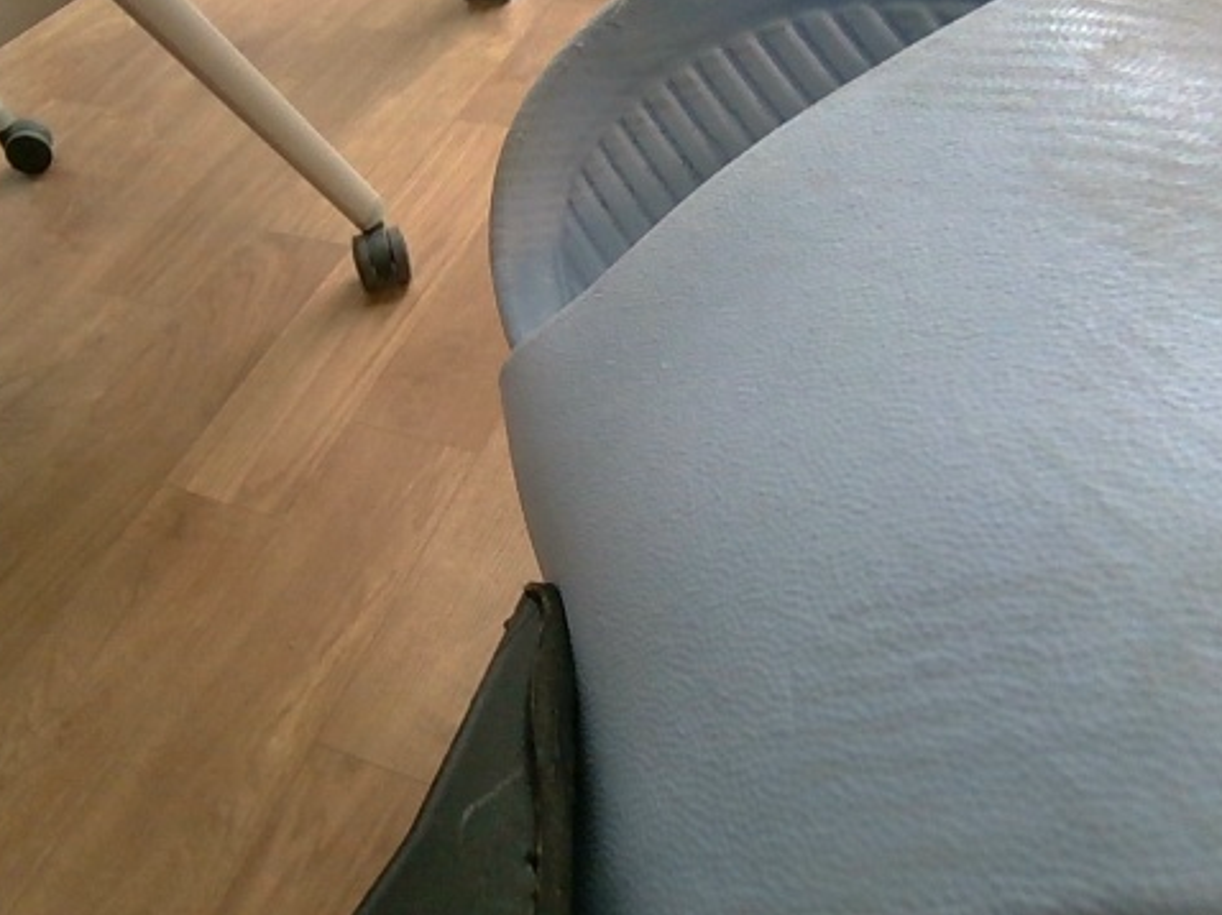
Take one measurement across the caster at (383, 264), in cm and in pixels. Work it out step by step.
Actual size ≈ 5.8 cm
Endpoints: (374, 228), (390, 292)
Size in pixels = √((390 - 374)² + (292 - 228)²) = 66 px
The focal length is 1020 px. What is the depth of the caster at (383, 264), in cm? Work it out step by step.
Distance from the camera = focal length × actual size / size in pixels = 1020 × 5.8 / 66 = 89.6 cm
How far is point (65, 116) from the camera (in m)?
1.22
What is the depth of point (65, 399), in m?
0.88
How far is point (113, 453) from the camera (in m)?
0.82
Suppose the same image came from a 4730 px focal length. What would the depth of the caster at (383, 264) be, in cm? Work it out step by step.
Distance from the camera = focal length × actual size / size in pixels = 4730 × 5.8 / 66 = 415.7 cm
